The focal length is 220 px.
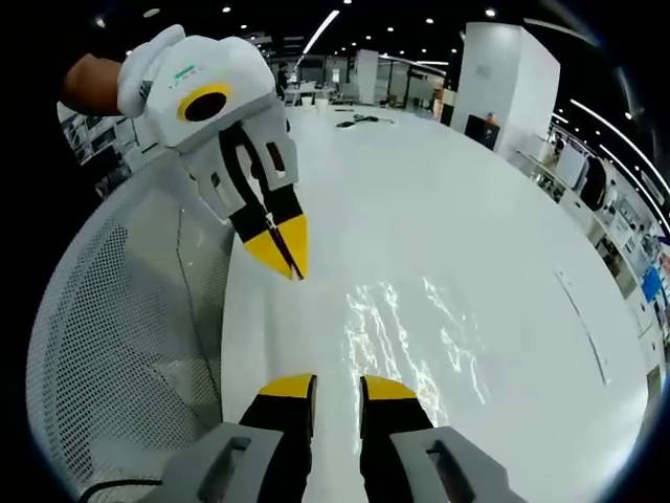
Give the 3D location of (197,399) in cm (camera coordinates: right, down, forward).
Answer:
(-13.4, 12.7, 15.3)

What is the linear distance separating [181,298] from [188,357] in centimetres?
6.8

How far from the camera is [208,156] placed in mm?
116

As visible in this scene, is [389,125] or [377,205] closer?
[377,205]

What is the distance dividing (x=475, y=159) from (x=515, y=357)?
31.44 inches

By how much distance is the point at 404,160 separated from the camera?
520mm

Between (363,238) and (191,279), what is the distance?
232mm

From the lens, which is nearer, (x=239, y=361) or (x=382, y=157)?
(x=239, y=361)

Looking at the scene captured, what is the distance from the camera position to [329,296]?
23.6 centimetres

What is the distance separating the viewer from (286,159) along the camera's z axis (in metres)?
0.133

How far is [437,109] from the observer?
270.3 centimetres

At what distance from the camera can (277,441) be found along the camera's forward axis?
51mm

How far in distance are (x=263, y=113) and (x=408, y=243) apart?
0.248 m

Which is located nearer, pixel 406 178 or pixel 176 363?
pixel 176 363

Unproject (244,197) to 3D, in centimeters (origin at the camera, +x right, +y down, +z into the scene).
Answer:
(-6.4, -4.9, 13.7)

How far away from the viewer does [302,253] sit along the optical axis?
6.22 inches

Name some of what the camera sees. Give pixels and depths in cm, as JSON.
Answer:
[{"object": "bag", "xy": [414, 335], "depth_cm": 20.8}]

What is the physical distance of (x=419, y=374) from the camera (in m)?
0.181
